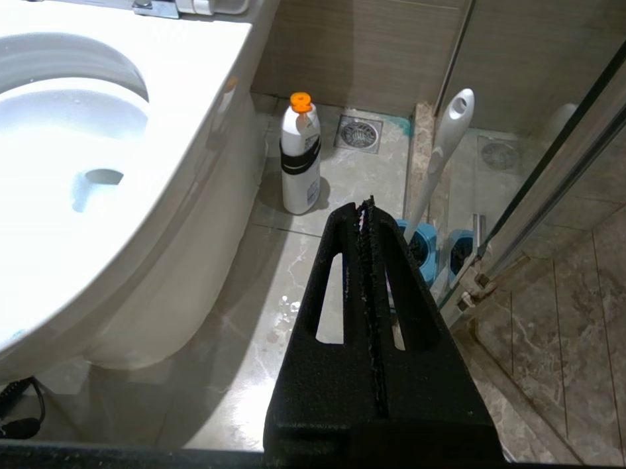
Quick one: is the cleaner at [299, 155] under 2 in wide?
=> Nope.
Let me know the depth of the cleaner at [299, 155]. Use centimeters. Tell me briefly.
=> The estimated depth of the cleaner at [299, 155] from the camera is 70.0 cm.
